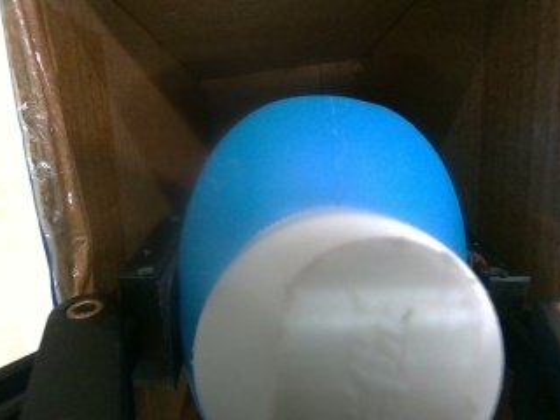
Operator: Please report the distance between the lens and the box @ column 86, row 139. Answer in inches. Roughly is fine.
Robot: 3 in
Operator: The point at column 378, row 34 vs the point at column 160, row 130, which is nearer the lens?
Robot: The point at column 160, row 130
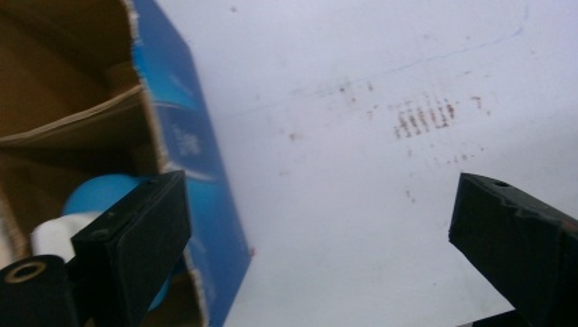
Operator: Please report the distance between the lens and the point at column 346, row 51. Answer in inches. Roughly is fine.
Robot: 13 in
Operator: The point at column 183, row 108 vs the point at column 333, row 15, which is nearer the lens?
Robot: The point at column 183, row 108
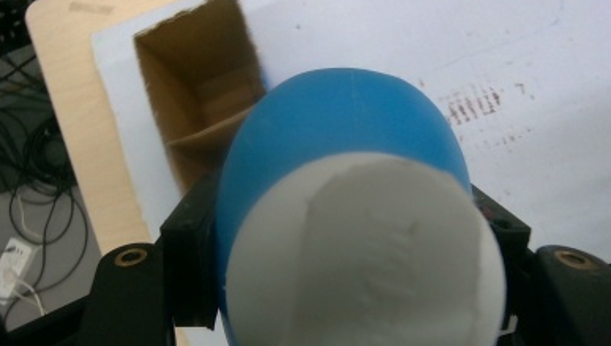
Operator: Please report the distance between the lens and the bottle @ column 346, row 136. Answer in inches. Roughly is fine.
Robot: 3 in
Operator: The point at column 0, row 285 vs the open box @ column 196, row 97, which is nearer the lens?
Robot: The open box @ column 196, row 97
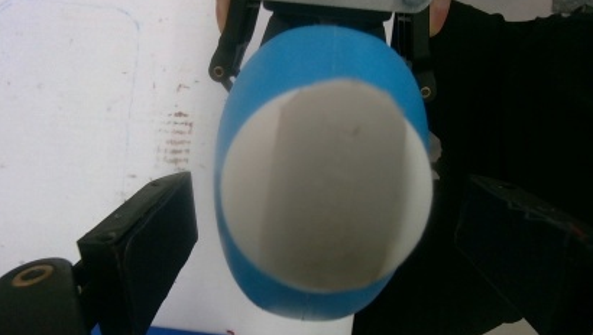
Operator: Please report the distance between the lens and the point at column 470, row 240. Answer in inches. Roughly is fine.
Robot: 4 in
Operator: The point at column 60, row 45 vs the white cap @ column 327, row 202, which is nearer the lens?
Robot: The white cap @ column 327, row 202
